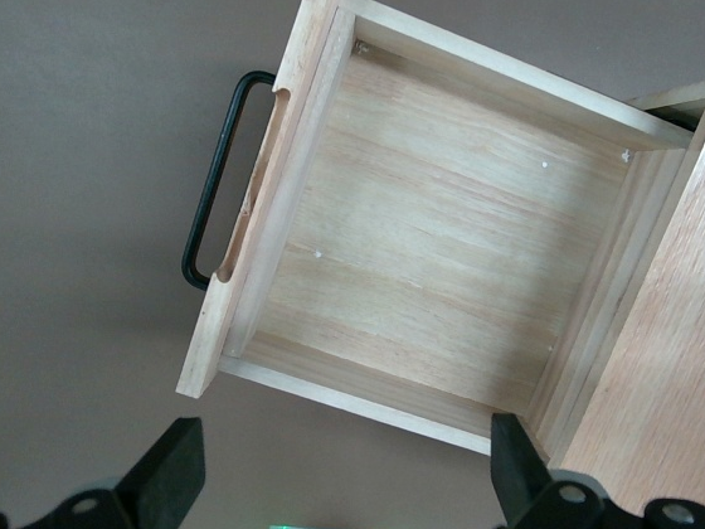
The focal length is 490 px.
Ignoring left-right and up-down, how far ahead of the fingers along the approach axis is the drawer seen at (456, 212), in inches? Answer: 10.9 in along the approach axis.
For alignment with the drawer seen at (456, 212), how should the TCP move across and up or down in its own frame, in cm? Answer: The sideways and vertical offset from the gripper's axis to the drawer seen at (456, 212) is 8.1 cm to the right and 3.5 cm up.
